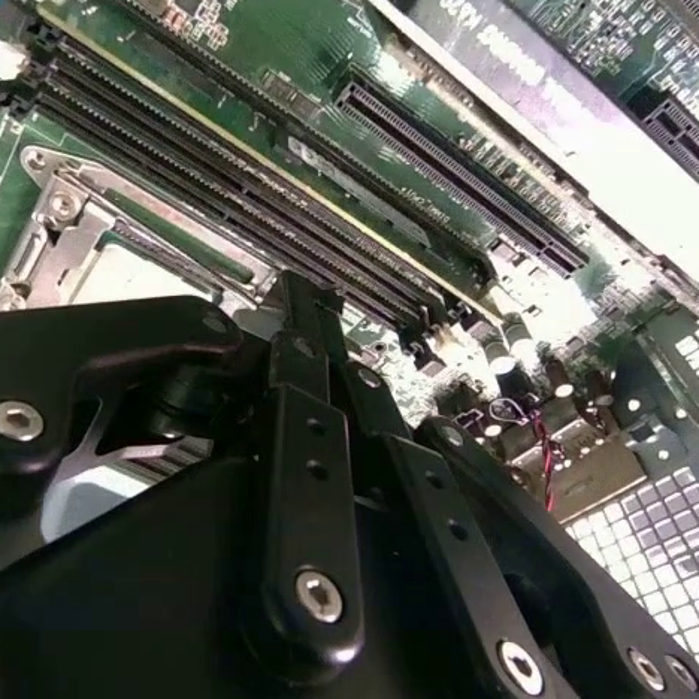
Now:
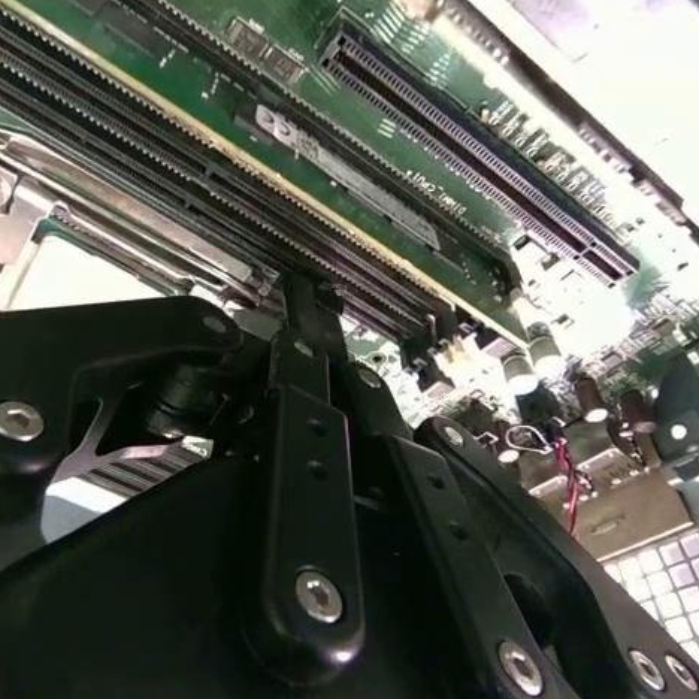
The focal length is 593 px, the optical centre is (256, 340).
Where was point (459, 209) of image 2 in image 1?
[444, 218]
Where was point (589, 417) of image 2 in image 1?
[558, 392]
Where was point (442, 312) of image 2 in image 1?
[433, 304]
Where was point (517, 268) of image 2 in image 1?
[492, 265]
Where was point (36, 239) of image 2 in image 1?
[98, 248]
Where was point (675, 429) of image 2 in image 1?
[631, 403]
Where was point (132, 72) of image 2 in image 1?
[199, 110]
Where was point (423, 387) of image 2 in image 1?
[419, 366]
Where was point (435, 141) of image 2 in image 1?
[424, 163]
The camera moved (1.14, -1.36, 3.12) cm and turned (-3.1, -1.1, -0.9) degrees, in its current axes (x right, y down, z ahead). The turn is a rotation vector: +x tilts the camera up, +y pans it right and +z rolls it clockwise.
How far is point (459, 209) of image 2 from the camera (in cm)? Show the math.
In image 1: (444, 218)
Lens distortion: small
Without the rotation = (444, 218) rotated by (3.1, 1.1, 0.9) degrees = (461, 186)
Parallax in y = 186 − 209 = -23 px
Pixels from centre = 186 − 340 = -154 px
Depth = (focal length × move down − pixels from centre × move ahead) ÷ parallax = (593 × (-1.36) − (-154) × 3.12) ÷ (-23) = (-806.48 − (-480.48)) ÷ (-23) = -326 ÷ (-23) = 14.2 cm
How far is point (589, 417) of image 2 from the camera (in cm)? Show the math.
In image 1: (558, 392)
Lens distortion: small
Without the rotation = (558, 392) rotated by (3.1, 1.1, 0.9) degrees = (571, 365)
Parallax in y = 365 − 417 = -52 px
Pixels from centre = 365 − 340 = 25 px
Depth = (focal length × move down − pixels from centre × move ahead) ÷ parallax = (593 × (-1.36) − 25 × 3.12) ÷ (-52) = (-806.48 − 78) ÷ (-52) = -884.48 ÷ (-52) = 17.0 cm
